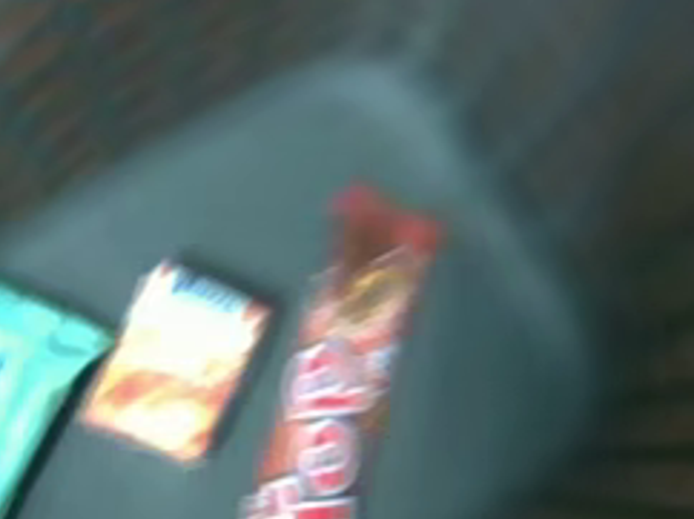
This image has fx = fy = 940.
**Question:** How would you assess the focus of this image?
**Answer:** The image is noticeably blurred and out of focus.

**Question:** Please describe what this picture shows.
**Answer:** The picture shows a blurred view of three packaged items resting on a dark grey surface with a rounded corner, against a dark background.

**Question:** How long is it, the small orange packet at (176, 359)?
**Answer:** 7.8cm

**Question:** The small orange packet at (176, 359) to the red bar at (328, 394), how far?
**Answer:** 6.9cm

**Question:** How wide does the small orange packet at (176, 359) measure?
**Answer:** 5.5cm

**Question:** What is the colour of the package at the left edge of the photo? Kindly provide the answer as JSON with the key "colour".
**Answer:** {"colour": "turquoise"}

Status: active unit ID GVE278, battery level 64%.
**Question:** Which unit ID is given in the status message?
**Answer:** The unit ID given is GVE278.

